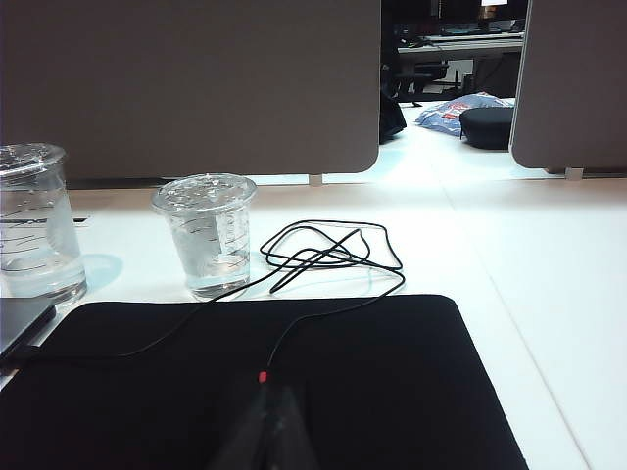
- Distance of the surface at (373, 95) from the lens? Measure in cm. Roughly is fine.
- 64 cm
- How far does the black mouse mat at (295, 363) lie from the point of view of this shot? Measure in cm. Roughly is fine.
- 34 cm
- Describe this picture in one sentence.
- A white desk holds a black mat, two clear containers of liquid and a loosely coiled black cable, with dark divider panels behind them.
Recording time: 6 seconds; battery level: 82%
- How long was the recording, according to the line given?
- The recording was 6 seconds long.
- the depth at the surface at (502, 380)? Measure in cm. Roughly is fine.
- 32 cm
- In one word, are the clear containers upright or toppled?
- Upright
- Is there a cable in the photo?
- Yes, there is.
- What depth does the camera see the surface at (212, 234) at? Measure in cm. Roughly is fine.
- 39 cm
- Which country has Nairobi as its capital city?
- Nairobi is the capital city of Kenya.
